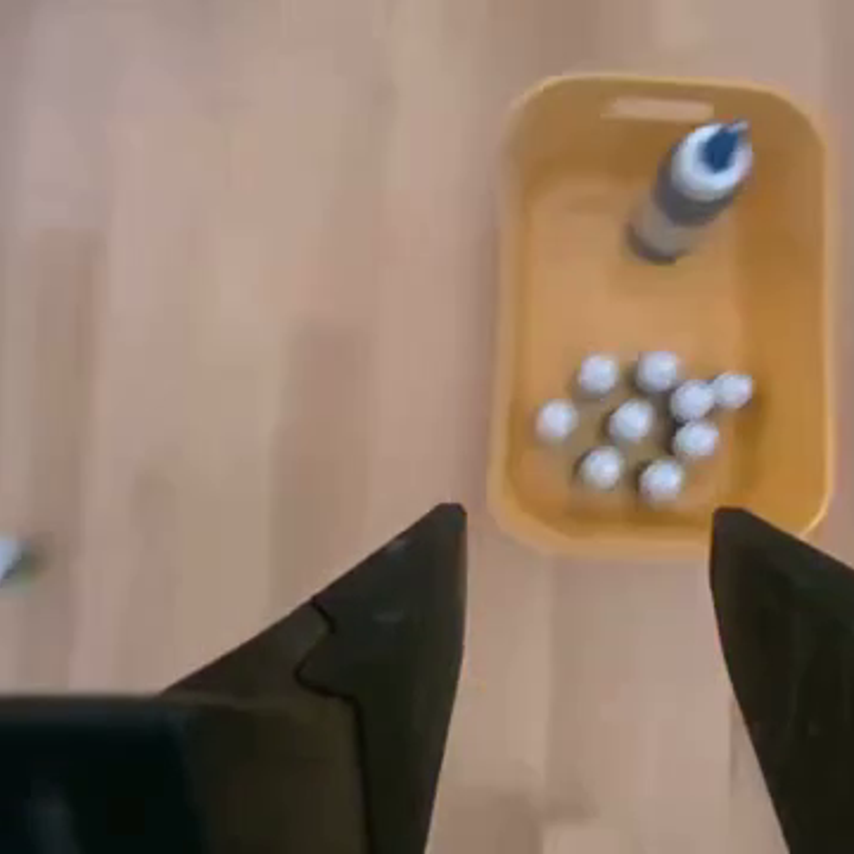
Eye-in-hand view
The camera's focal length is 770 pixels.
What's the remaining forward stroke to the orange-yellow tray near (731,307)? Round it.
30 centimeters.
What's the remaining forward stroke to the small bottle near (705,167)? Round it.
23 centimeters.
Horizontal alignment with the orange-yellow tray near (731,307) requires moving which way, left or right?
Right.
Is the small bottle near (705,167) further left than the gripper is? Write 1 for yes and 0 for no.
0
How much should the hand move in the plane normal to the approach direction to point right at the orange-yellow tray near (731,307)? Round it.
Right: 10 centimeters and down: 3 centimeters.
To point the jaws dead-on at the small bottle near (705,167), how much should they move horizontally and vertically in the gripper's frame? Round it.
Right: 6 centimeters and up: 4 centimeters.
